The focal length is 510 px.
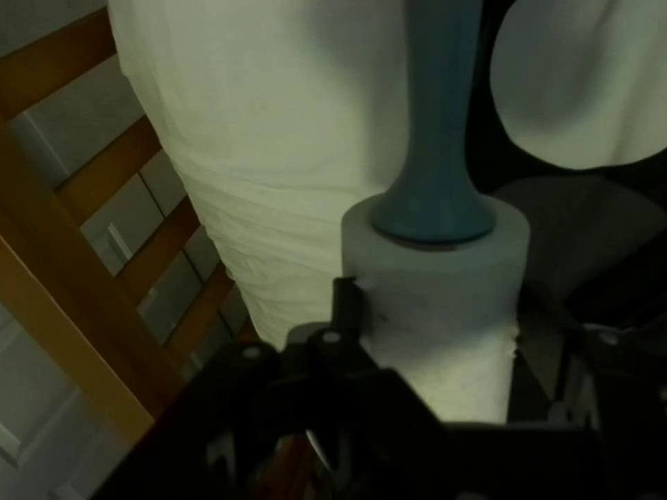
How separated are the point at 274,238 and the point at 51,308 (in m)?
0.20

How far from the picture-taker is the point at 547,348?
137 millimetres

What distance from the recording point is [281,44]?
0.36m

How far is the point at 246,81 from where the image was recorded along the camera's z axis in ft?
1.28

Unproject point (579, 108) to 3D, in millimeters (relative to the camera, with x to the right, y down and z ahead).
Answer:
(129, -74, 265)

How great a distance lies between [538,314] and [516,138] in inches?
6.63

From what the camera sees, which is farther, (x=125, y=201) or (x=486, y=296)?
(x=125, y=201)

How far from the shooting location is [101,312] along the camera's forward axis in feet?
1.46

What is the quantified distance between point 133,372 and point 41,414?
1019mm

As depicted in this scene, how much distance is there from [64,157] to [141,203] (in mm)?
290

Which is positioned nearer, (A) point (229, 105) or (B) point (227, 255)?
(A) point (229, 105)

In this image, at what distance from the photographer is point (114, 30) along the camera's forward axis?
1.407 feet

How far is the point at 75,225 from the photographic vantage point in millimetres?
433

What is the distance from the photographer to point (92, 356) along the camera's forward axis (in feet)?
1.43

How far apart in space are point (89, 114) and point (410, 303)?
1552 mm

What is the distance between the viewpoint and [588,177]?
0.924 ft

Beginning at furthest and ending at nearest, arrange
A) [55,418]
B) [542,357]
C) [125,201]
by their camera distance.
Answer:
[125,201] > [55,418] > [542,357]

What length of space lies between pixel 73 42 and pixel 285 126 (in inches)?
8.37

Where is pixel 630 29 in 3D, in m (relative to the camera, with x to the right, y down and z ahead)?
(0.142, -0.105, 0.241)

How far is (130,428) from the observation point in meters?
0.51

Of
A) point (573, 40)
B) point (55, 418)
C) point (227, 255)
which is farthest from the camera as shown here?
point (55, 418)

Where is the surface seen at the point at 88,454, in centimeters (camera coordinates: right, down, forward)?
(-65.6, 54.9, 137.6)
